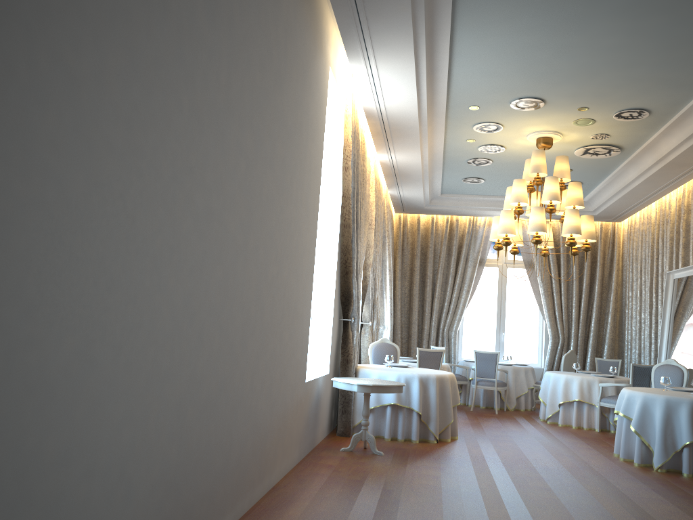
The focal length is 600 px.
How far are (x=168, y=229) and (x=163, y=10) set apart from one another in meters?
0.95

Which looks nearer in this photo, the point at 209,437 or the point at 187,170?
the point at 187,170

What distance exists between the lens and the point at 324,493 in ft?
15.8

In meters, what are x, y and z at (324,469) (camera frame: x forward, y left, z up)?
(5.62, 0.21, -1.96)

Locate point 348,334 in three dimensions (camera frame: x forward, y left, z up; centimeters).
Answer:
(784, -3, -97)

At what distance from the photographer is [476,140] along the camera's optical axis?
9188 mm

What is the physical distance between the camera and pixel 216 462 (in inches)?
140

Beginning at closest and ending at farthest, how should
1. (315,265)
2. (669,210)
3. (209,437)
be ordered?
(209,437), (315,265), (669,210)

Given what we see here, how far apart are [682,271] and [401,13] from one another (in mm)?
6800

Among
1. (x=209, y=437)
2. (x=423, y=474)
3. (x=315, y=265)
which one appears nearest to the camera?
(x=209, y=437)

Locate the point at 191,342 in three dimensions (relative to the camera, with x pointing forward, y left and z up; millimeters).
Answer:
(3086, 795, -426)

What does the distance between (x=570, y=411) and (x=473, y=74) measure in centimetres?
589

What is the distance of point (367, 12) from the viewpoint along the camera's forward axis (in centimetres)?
522

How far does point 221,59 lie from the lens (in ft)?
10.8

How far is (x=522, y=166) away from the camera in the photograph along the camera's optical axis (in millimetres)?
10405

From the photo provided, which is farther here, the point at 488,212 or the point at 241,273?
the point at 488,212

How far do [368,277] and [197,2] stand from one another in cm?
728

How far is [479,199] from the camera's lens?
1280 centimetres

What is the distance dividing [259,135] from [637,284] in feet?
34.7

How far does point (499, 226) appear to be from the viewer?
8.38 meters

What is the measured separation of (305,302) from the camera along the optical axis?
5757mm

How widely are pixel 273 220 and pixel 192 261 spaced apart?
4.88ft
